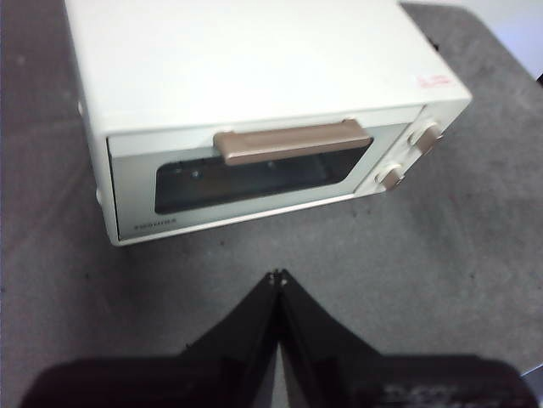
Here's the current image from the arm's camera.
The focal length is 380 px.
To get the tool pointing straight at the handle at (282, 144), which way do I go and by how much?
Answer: right 2mm / up 9mm
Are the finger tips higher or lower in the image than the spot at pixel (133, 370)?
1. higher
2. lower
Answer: 1.
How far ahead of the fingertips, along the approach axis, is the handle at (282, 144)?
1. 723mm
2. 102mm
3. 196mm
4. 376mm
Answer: 3.
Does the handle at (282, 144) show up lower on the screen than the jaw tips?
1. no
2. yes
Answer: 1.
